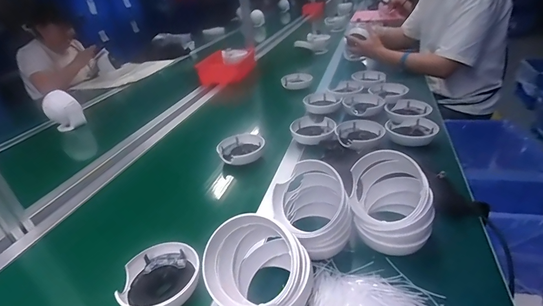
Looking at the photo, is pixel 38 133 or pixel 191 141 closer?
pixel 38 133

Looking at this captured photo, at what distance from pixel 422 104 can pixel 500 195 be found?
0.339 meters

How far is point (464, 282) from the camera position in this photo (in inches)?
17.33

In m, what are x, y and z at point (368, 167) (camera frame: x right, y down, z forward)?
(0.161, 0.024, 0.524)

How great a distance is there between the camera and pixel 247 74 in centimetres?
135.5

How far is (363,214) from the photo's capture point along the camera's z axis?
0.504 metres

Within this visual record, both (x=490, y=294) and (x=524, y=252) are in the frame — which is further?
(x=524, y=252)

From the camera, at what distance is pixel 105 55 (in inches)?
65.03

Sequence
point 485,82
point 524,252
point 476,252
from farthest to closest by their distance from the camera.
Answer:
point 485,82
point 524,252
point 476,252

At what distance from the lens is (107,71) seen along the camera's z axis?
5.306 feet

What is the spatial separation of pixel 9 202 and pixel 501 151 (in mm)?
1426

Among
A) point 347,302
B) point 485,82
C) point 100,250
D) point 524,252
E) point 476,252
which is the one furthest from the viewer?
point 485,82

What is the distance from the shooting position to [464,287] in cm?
43.2

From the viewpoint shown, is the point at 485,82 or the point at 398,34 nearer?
the point at 485,82

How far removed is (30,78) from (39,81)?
4.2cm

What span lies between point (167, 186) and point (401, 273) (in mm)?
968

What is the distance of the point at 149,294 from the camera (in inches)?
18.71

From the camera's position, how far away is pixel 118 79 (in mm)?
1605

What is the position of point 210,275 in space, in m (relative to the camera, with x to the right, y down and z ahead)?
(-0.077, 0.155, 0.399)

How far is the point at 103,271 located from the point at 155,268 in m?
0.717

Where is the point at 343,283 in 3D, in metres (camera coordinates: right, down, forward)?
(0.102, 0.185, 0.444)

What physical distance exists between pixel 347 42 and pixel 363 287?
1150 mm

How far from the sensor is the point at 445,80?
1208mm
